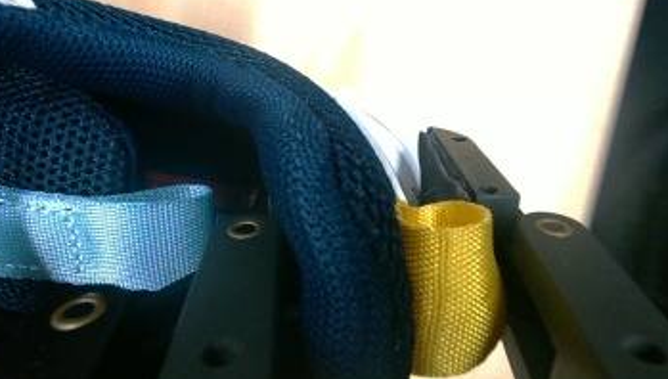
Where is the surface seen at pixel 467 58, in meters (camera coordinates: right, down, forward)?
(0.060, -0.059, 0.182)

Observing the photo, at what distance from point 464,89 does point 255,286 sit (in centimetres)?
15.1

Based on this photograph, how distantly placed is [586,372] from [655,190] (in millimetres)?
241

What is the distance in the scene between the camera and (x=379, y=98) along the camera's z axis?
185 millimetres

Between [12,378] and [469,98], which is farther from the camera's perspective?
[469,98]

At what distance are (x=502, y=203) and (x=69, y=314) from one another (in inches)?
2.99

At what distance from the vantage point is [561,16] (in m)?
0.179

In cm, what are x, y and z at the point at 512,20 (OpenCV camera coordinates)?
(8.0, -7.6, 18.1)

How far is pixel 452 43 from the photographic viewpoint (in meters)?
0.183

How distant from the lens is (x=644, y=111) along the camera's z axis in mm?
232

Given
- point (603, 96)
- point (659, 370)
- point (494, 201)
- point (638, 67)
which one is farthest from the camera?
point (638, 67)

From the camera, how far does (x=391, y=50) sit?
0.184 metres

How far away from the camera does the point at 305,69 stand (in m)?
0.187

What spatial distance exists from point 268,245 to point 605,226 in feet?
0.763

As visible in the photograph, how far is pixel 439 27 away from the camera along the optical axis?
0.183m

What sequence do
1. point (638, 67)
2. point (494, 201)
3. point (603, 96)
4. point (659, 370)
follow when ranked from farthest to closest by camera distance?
point (638, 67) > point (603, 96) > point (494, 201) > point (659, 370)

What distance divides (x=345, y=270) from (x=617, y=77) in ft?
0.583

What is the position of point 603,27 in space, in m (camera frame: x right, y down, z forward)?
(0.121, -0.073, 0.178)

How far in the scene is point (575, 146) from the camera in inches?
7.09

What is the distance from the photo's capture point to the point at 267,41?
188 millimetres

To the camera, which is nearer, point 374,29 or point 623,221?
point 374,29

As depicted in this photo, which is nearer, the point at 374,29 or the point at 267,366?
the point at 267,366

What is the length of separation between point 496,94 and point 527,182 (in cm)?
4.2
